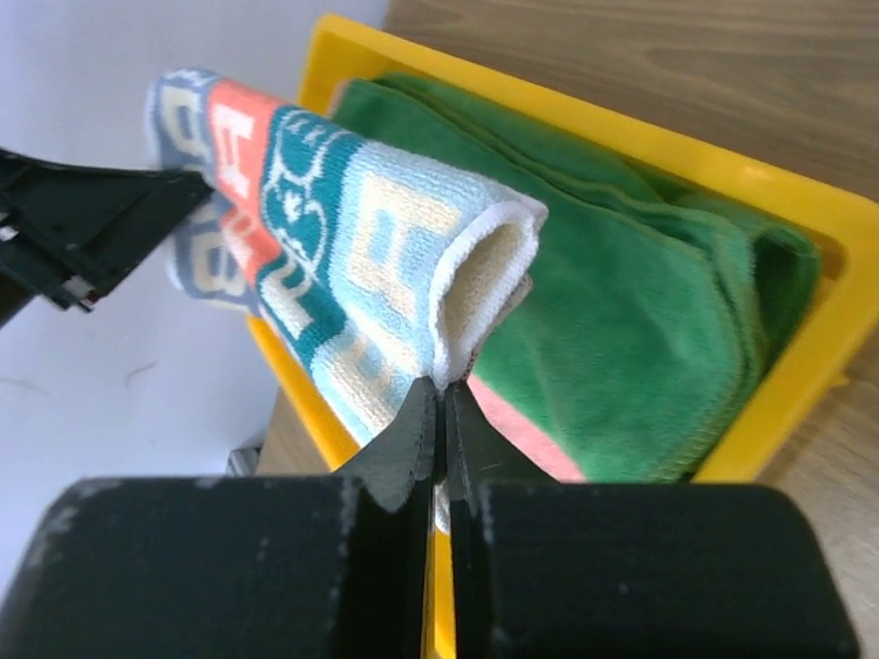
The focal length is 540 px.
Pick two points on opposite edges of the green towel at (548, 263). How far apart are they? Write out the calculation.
Real size ≈ 11.9 cm
Endpoints: (496, 390), (597, 147)
Size in pixels = √((597 − 496)² + (390 − 147)²) = 263 px
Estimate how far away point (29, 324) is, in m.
0.425
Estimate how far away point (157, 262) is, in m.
0.458
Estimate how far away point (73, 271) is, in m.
0.259
